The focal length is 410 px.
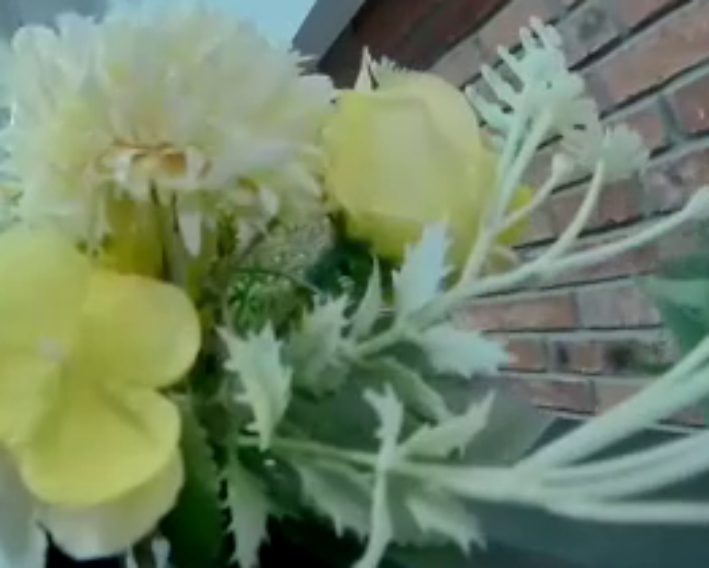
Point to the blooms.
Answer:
(109,323)

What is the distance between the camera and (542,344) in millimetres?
641

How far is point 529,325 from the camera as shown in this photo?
0.65 m

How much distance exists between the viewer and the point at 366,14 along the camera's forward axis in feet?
2.19

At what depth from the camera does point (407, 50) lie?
645mm

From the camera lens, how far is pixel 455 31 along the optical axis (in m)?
0.57

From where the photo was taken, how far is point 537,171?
22.26 inches

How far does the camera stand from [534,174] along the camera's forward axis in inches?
22.41

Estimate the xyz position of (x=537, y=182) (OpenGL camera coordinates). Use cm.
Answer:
(24.6, 12.9, -57.0)

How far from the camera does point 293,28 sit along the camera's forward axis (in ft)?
2.03
